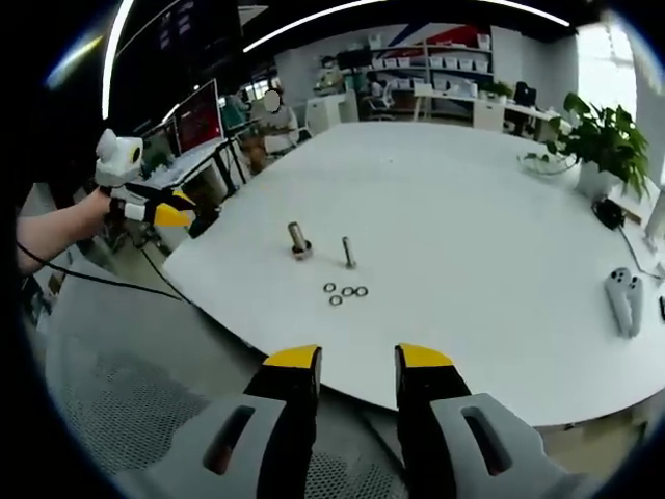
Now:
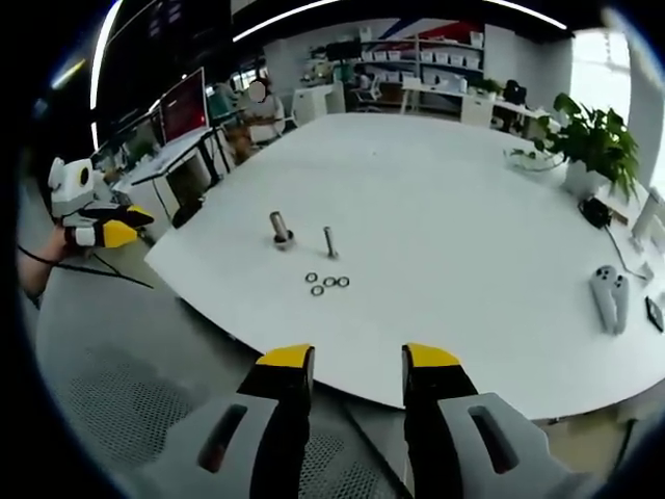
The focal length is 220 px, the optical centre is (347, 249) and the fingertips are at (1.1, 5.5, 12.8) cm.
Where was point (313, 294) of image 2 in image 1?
[331, 304]
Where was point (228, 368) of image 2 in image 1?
[244, 375]
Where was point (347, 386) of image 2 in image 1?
[361, 394]
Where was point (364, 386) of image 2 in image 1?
[376, 394]
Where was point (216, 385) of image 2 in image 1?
[230, 390]
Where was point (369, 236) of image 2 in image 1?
[386, 245]
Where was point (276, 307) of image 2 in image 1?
[294, 316]
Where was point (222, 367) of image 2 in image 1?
[239, 374]
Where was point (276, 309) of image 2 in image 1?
[294, 318]
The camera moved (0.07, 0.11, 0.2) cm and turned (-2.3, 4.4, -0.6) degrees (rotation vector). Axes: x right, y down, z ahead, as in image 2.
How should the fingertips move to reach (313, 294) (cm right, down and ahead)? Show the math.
Same point in image 1: (331, 304)
Lens distortion: small
Without the rotation = (331, 304) rotated by (2.3, -4.4, 0.6) degrees = (314, 295)
Disparity in x = 314 - 313 = 1 px, too small to triangulate
Estimated depth ≈ 30.5 cm
Right of the camera ≈ -4.8 cm
Down from the camera ≈ 6.4 cm
From the fingertips = (right, down, depth) - fingertips = (-4.8, 6.4, 30.5) - (1.1, 5.5, 12.8) = (-5.9, 0.9, 17.7) cm
Would closing now pinch that exact spot? no
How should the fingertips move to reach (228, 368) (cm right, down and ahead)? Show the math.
Same point in image 1: (244, 375)
Lens distortion: too large to triangulate
Estimated depth ≈ 24.4 cm
Right of the camera ≈ -16.9 cm
Down from the camera ≈ 16.8 cm
From the fingertips = (right, down, depth) - fingertips = (-16.9, 16.8, 24.4) - (1.1, 5.5, 12.8) = (-18.0, 11.3, 11.6) cm
Would closing now pinch that exact spot? no
